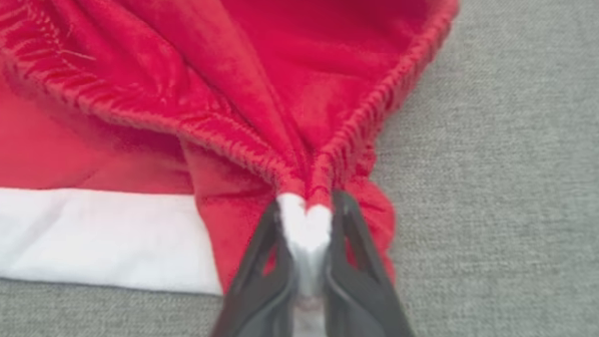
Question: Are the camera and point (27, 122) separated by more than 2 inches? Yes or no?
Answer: Yes

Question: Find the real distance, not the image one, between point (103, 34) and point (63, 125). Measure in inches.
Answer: 1.1 inches

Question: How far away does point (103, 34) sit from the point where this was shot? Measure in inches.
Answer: 5.2 inches

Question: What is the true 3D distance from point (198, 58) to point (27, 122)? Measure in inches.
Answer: 2.2 inches

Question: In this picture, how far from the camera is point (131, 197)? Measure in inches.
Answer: 5.1 inches

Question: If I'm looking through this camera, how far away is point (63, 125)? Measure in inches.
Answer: 5.5 inches

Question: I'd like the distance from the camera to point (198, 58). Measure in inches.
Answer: 4.9 inches

